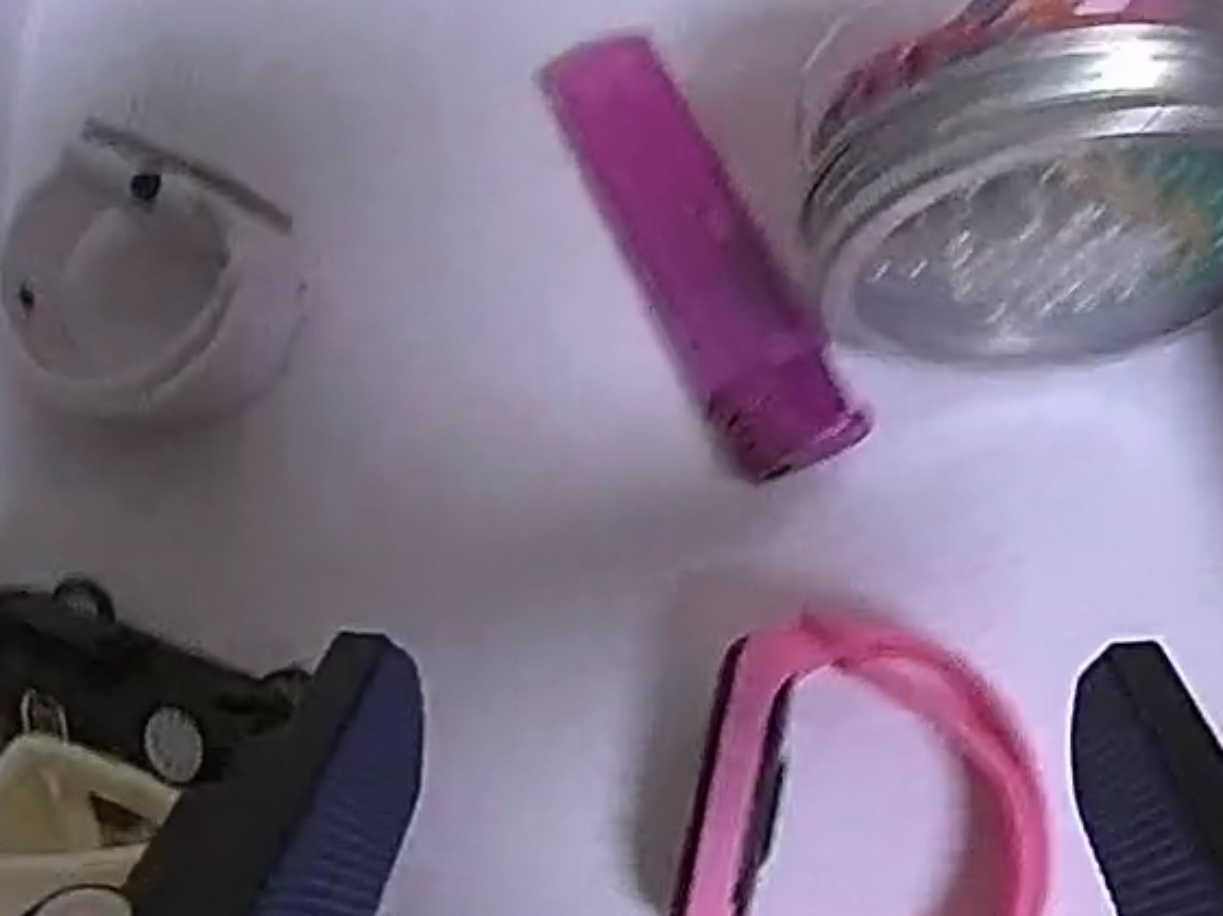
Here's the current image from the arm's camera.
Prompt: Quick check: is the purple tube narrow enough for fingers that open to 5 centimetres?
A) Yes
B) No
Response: A)

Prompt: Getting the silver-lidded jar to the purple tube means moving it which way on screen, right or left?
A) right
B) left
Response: B)

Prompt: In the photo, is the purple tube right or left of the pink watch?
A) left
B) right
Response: A)

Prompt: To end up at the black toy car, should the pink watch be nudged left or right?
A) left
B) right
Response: A)

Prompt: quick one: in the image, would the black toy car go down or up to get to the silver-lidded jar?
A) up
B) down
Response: A)

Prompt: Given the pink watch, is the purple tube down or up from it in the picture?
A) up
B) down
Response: A)

